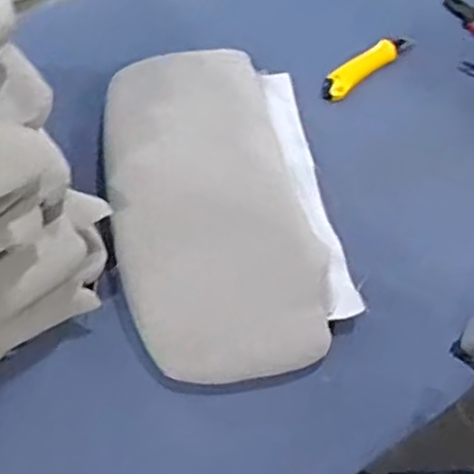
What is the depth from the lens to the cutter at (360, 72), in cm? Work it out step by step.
Opposite edges: (322, 98), (403, 38)
Real span across the line of sight ≈ 13.8 cm
Apparent span = sqrt((403 - 322)^2 + (98 - 38)^2) = 101 px
Focal length ≈ 670 px
Depth = focal length * real span / apparent span = 670 * 13.8 / 101 = 91.5 cm
